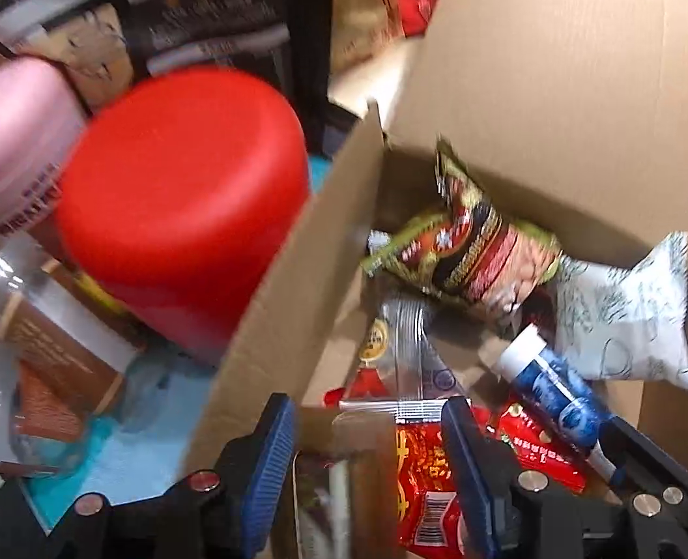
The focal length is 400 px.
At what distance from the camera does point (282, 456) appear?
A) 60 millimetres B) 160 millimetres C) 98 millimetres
C
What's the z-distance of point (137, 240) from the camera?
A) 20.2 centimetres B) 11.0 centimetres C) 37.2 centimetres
B
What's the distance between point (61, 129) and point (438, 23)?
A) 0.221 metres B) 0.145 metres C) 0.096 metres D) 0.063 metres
A
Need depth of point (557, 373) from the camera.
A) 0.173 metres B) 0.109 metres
A
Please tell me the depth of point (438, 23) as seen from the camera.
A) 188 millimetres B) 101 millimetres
A
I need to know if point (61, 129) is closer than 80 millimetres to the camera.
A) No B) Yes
A
